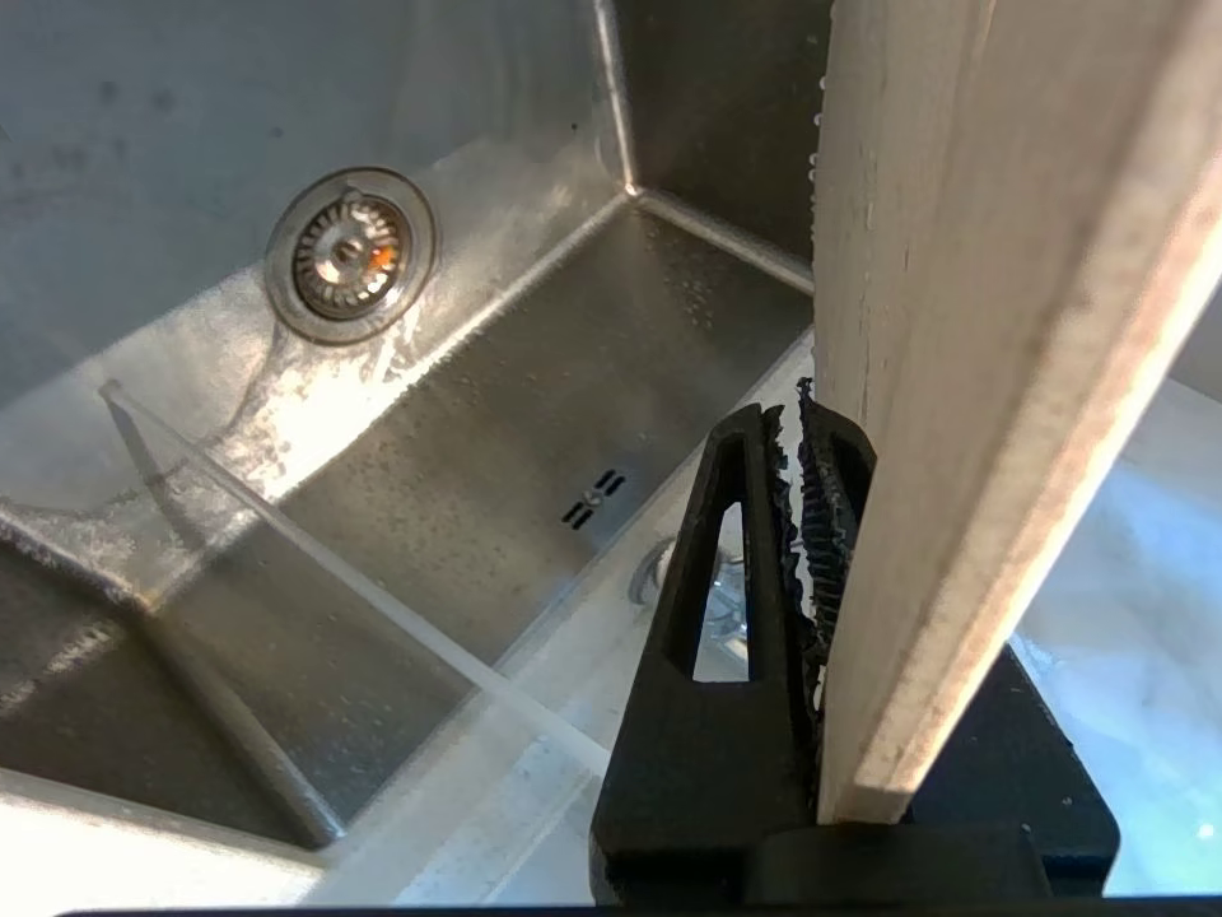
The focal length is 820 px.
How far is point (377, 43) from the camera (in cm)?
45.0
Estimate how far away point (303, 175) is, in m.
0.455
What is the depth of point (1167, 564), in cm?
61.9
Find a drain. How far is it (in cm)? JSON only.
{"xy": [354, 233], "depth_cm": 50.2}
